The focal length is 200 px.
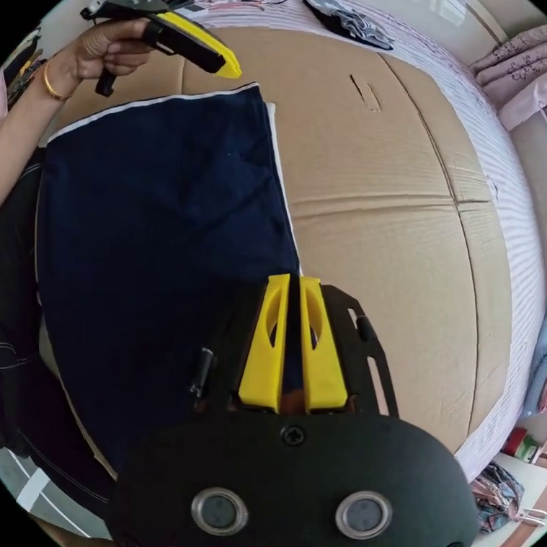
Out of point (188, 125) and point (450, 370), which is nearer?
point (188, 125)

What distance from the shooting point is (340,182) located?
0.327 meters

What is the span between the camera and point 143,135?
24.6 cm

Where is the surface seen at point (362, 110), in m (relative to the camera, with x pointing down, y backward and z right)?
(-0.385, -0.358, 0.199)

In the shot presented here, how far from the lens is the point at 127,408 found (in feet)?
0.716

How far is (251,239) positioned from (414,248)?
328 millimetres

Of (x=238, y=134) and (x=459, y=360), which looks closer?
(x=238, y=134)

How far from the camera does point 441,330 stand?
0.357 m

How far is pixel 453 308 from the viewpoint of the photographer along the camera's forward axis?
14.53 inches

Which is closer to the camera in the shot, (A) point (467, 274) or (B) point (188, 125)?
(B) point (188, 125)

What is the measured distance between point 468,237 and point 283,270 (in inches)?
21.75

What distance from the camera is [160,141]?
25.1 centimetres

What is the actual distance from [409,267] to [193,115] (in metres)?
0.478

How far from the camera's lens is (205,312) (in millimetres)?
251

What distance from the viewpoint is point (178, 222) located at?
0.825 feet

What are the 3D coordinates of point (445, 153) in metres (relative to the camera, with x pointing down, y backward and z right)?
(-0.374, -0.412, 0.513)

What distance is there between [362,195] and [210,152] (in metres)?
0.268

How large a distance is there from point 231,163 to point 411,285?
38.8 centimetres

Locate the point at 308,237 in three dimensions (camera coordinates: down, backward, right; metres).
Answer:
(-0.056, -0.308, 0.055)

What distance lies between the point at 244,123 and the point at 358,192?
0.752 feet

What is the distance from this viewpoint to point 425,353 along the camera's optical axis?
343mm
